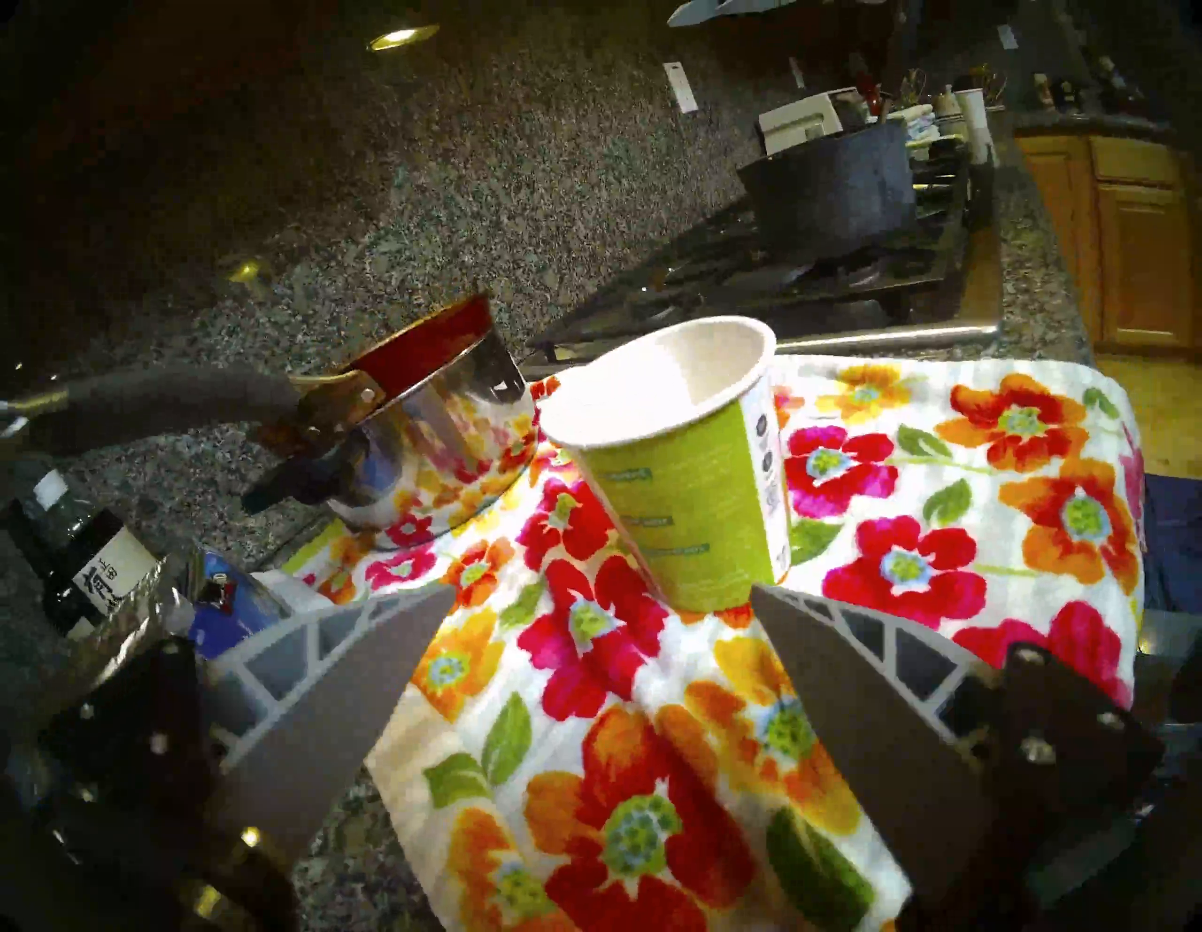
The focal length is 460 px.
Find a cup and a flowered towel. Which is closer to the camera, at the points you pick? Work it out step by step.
Cup: at (665, 422), depth ≈ 12.7 cm
Flowered towel: at (594, 755), depth ≈ 15.2 cm
Comparison: 12.7 < 15.2
Closer: cup
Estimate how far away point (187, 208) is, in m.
0.366
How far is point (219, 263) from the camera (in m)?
0.399
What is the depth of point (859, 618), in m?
0.081
